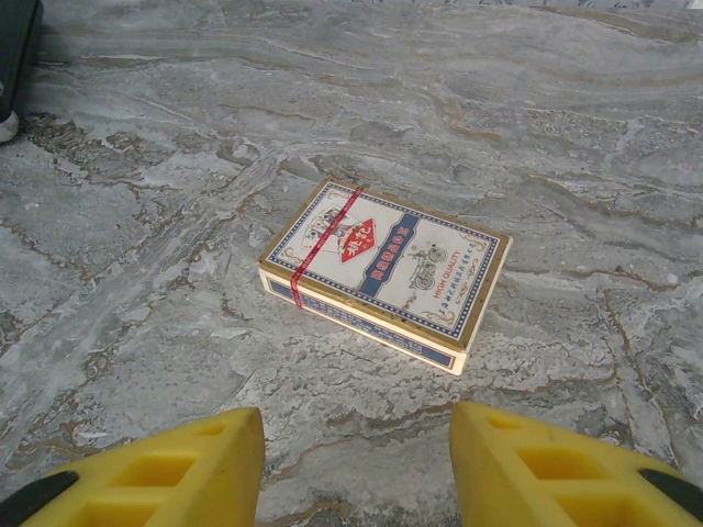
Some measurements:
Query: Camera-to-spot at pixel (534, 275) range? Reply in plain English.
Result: Relative to the camera, the spot at pixel (534, 275) sits at a depth of 186 mm.
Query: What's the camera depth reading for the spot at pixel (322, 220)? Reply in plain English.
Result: The distance from the camera to the spot at pixel (322, 220) is 185 mm.
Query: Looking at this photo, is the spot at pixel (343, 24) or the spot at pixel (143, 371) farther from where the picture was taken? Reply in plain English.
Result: Between the spot at pixel (343, 24) and the spot at pixel (143, 371), the more distant from the lens is the spot at pixel (343, 24).
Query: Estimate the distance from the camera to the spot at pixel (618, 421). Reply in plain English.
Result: Along the camera's viewing axis, the spot at pixel (618, 421) is 147 mm out.
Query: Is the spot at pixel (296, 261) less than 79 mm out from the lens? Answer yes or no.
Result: No.
